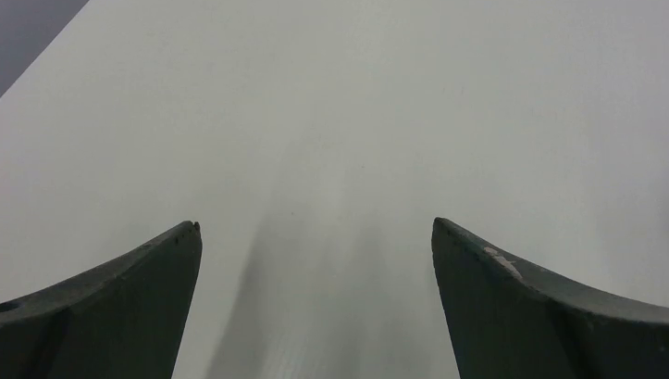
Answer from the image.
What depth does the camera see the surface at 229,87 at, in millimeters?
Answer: 259 millimeters.
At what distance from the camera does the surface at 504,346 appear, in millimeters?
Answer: 94 millimeters.
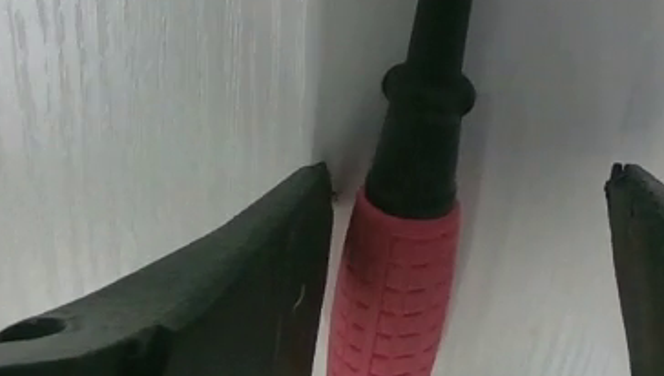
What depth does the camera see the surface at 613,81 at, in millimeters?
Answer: 141 millimeters.
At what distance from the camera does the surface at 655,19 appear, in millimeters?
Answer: 134 millimeters.
